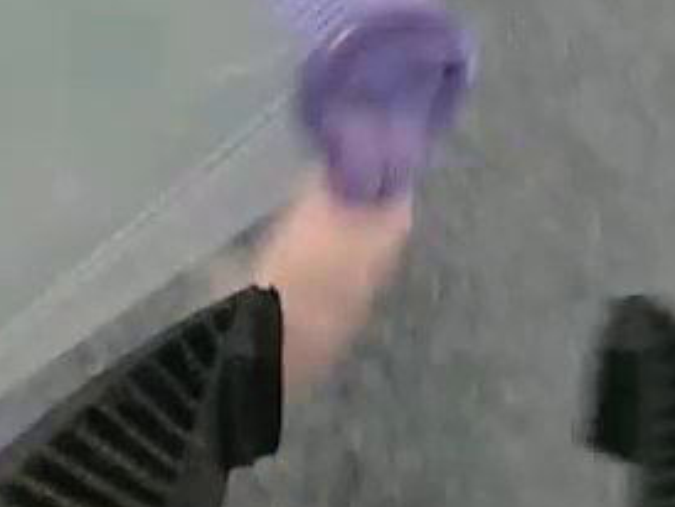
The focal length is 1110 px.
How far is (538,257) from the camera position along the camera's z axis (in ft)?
1.366

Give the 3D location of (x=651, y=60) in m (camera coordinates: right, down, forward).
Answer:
(0.149, -0.091, 0.516)

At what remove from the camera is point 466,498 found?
0.354 metres

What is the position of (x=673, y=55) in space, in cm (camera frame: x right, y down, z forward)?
(16.4, -9.6, 52.8)

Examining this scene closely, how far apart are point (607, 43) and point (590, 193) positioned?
9.6cm

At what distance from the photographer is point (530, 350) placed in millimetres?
394

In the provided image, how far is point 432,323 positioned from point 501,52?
144 millimetres

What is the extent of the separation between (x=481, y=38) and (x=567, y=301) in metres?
0.122

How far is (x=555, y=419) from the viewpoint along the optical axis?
385 mm

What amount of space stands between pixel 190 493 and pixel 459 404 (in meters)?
0.278

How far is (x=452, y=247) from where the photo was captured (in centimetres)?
39.9

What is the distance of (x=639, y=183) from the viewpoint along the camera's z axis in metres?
0.467

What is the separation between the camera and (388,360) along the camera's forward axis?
0.363 meters

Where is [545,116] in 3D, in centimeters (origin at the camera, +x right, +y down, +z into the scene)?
(8.7, -5.7, 45.9)

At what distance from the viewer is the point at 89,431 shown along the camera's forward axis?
3.96 inches

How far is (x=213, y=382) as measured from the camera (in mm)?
105
